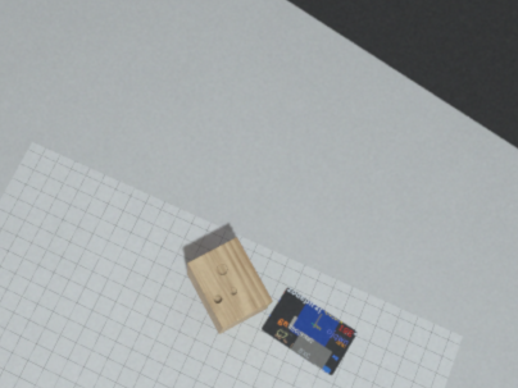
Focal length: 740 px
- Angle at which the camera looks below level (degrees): 74
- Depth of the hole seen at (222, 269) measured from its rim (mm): 4
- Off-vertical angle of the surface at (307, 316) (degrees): 90
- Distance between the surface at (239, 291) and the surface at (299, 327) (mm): 102
